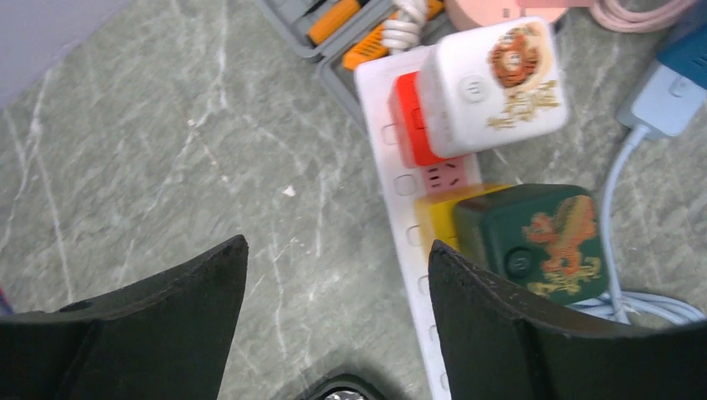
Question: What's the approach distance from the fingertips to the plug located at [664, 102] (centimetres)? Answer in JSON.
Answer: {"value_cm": 17.0}

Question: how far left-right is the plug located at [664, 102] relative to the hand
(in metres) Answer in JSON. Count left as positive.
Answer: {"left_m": -0.260}

